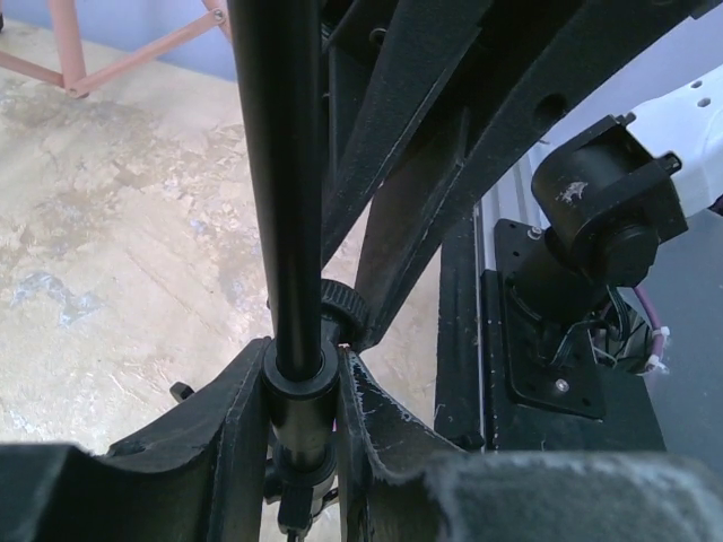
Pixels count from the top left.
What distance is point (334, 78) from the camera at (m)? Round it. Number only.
0.14

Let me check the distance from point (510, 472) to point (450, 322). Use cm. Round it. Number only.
36

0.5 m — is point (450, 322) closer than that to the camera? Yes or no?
yes

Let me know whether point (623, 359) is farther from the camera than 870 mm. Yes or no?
no

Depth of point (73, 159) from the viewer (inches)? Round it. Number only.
16

